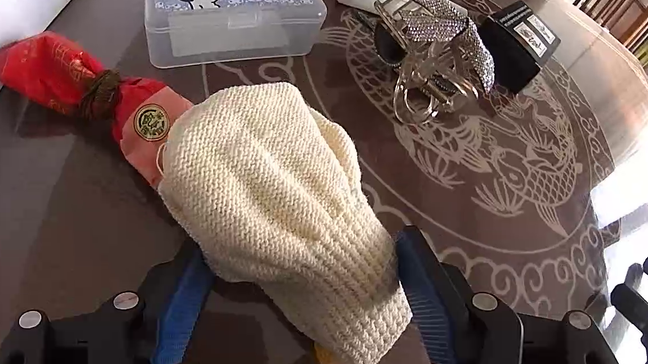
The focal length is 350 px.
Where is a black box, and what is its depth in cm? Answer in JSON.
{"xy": [520, 44], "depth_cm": 20.9}
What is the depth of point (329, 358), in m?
0.103
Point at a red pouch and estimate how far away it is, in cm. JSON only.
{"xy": [46, 67], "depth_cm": 11.6}
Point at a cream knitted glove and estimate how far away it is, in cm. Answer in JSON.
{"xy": [261, 183], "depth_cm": 9.4}
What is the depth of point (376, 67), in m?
0.198
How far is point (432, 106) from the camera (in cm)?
18.7
